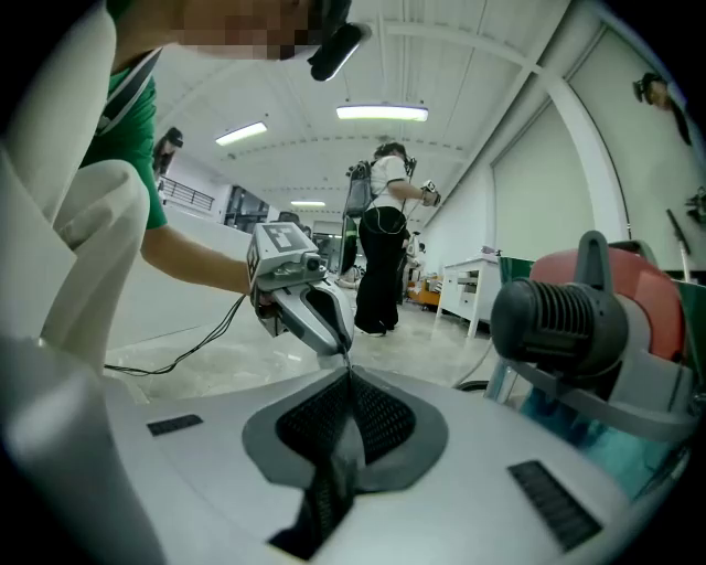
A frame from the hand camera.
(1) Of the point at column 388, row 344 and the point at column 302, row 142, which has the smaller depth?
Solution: The point at column 388, row 344
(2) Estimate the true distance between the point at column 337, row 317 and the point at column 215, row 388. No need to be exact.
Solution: 498 mm
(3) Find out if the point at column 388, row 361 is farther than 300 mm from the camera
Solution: Yes
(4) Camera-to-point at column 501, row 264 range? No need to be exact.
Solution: 779 mm
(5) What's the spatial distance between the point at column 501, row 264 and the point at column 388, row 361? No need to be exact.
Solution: 853 mm
